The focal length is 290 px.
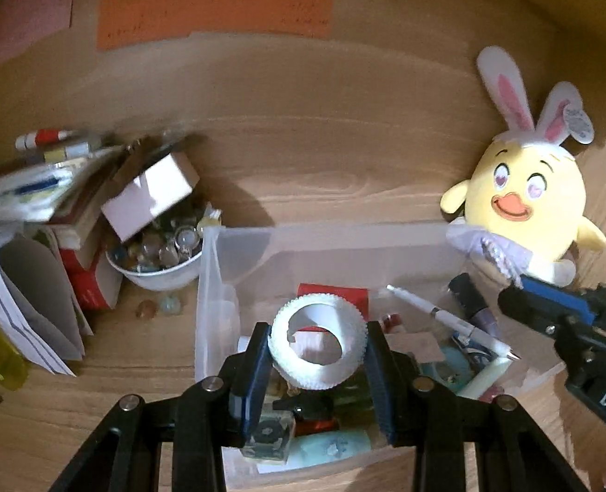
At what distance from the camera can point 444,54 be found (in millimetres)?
224

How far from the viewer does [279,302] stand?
0.25 metres

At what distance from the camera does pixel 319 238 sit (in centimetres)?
21.4

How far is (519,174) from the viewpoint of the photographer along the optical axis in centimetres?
22.6

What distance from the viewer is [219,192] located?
0.28 meters

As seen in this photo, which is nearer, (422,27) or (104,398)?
(104,398)

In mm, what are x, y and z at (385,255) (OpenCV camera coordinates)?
(71, 8, 240)

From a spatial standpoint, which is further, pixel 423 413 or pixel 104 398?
pixel 104 398

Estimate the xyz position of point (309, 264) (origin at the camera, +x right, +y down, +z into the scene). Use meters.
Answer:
(0.005, 0.015, 0.231)

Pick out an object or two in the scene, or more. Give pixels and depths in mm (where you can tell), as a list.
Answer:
- clear plastic bin [217,283]
- dark marker [472,302]: 233 mm
- white ribbed tape roll [317,344]
- wooden tabletop [319,181]: 302 mm

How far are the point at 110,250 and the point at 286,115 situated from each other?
0.646ft

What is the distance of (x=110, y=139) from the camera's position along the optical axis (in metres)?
0.21

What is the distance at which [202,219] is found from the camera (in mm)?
229

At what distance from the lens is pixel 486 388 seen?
16.9cm

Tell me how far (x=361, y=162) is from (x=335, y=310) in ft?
0.73

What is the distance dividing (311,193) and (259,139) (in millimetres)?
84

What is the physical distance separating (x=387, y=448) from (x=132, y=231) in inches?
8.58

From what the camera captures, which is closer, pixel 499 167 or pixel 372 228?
pixel 372 228
